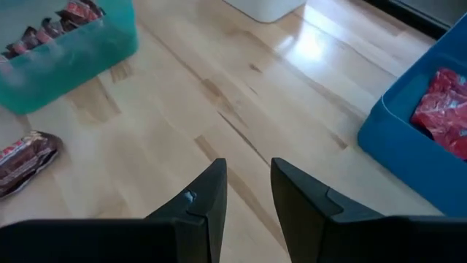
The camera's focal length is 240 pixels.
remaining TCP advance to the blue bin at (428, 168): 0.09 metres
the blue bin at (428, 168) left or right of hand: Right
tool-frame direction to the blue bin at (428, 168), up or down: Down
